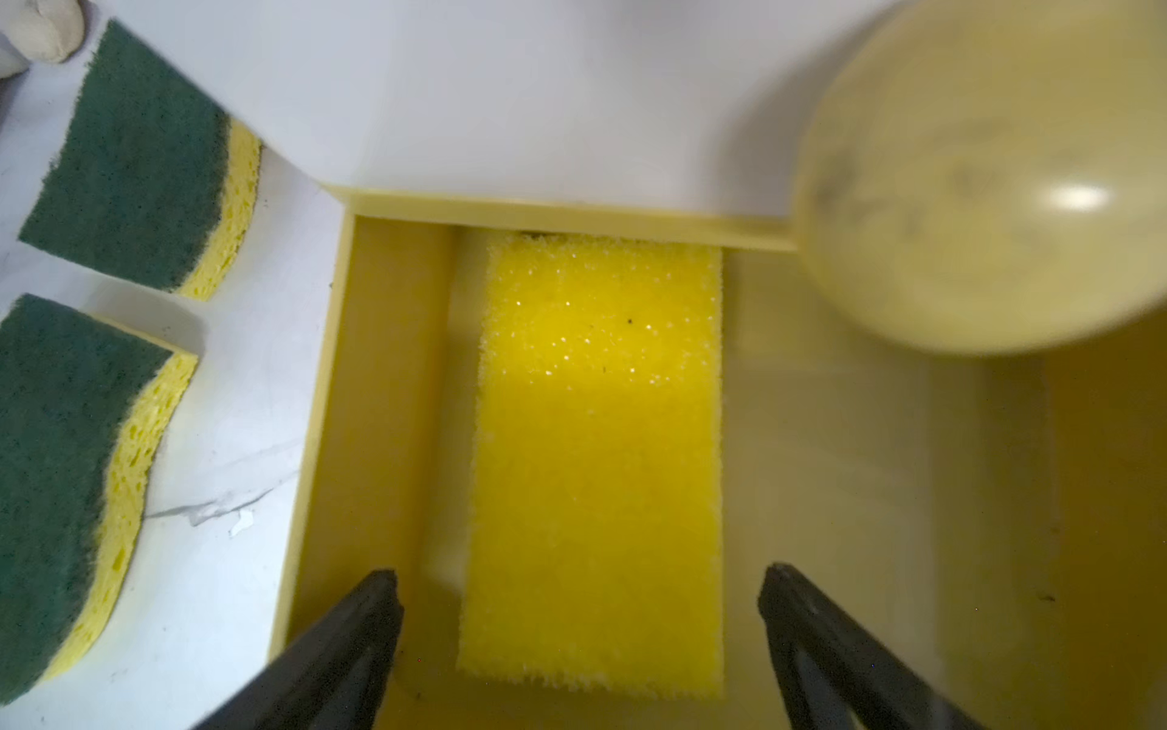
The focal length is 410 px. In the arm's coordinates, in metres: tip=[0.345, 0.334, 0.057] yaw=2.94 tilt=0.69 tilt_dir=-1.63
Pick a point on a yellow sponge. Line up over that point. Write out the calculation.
Yellow sponge: at (600, 455)
Where the gripper would land: (585, 574)
Gap right in the picture ≈ 0.004 m
Gap up in the picture ≈ 0.028 m
Picture right, in the arm's axes = (cos(yaw), sin(yaw)) = (cos(2.94), sin(2.94)) = (-0.980, 0.200)
Picture up, in the arm's axes = (-sin(yaw), cos(yaw)) = (-0.200, -0.980)
Move = gap right × picture right + gap up × picture up = 0.004 × (-0.980, 0.200) + 0.028 × (-0.200, -0.980) = (-0.010, -0.027) m
Target = tip + move = (0.345, 0.334) + (-0.010, -0.027) = (0.335, 0.307) m
Length of the move = √((-0.010)² + (-0.027)²) = 0.029 m
Already lined up (within 0.02 m)? 0.029 ≥ 0.02, so no
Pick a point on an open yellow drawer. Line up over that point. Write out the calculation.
Open yellow drawer: at (372, 379)
Where the gripper would land: (585, 574)
Gap right in the picture ≈ -0.052 m
Gap up in the picture ≈ 0.045 m
Picture right, in the arm's axes = (cos(yaw), sin(yaw)) = (cos(2.94), sin(2.94)) = (-0.980, 0.200)
Picture up, in the arm's axes = (-sin(yaw), cos(yaw)) = (-0.200, -0.980)
Move = gap right × picture right + gap up × picture up = -0.052 × (-0.980, 0.200) + 0.045 × (-0.200, -0.980) = (0.042, -0.054) m
Target = tip + move = (0.345, 0.334) + (0.042, -0.054) = (0.387, 0.280) m
Length of the move = √(0.042² + (-0.054)²) = 0.068 m
Already lined up (within 0.02 m)? 0.068 ≥ 0.02, so no
